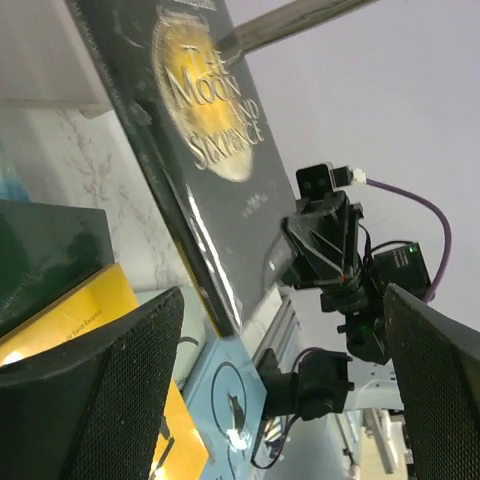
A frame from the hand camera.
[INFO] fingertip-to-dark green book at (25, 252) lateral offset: 17cm left
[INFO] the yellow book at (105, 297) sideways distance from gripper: 14cm left
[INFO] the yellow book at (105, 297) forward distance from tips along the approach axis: 8cm
